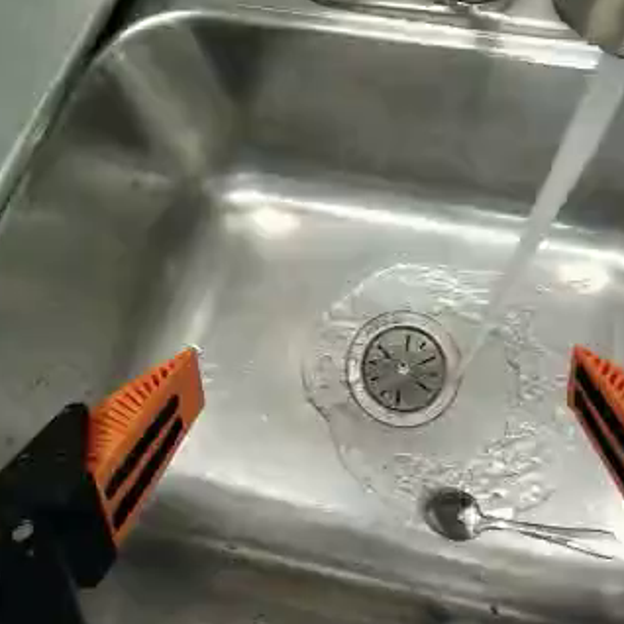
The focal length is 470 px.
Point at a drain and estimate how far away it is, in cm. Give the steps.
Location: (399, 362)
Opposite edges: (401, 312), (401, 424)
Span in pixels = 424 - 312 = 112 px
Actual span ≈ 10.6 cm
Distance = focal length × actual span / span in pixels = 470 × 10.6 / 112 = 44.5 cm
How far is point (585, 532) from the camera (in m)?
0.40
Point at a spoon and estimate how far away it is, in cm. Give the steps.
Location: (452, 513)
Opposite edges: (425, 506), (612, 557)
Span in pixels = √((612 - 425)² + (557 - 506)²) = 194 px
Actual span ≈ 16.1 cm
Distance = focal length × actual span / span in pixels = 470 × 16.1 / 194 = 39.0 cm
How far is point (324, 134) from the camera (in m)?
0.43
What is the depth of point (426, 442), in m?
0.43
